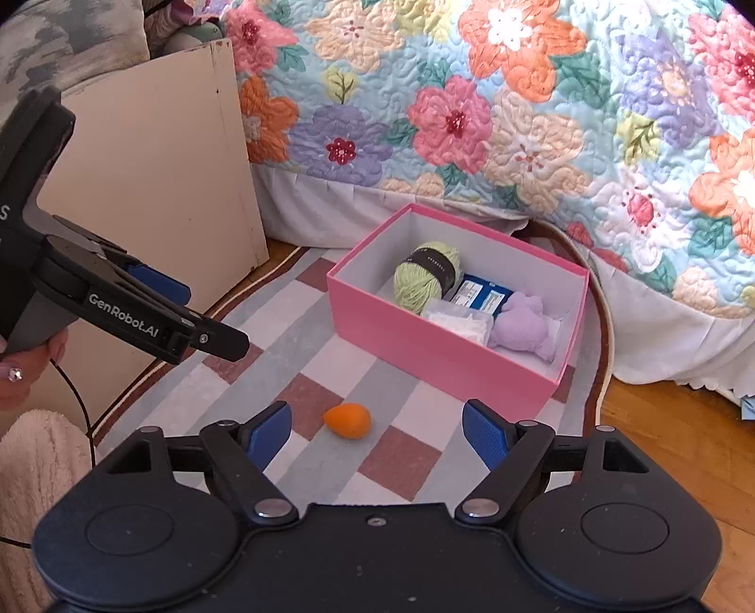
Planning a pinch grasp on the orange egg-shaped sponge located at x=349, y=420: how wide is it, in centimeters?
5.1 cm.
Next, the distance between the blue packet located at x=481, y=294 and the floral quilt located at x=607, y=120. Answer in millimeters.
305 mm.
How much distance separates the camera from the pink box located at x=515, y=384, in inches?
13.1 in.
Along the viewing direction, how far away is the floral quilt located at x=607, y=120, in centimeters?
28.8 cm.
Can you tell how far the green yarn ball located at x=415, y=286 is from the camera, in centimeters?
45.6 cm.
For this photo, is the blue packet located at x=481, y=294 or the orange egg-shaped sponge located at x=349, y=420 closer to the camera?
The orange egg-shaped sponge.
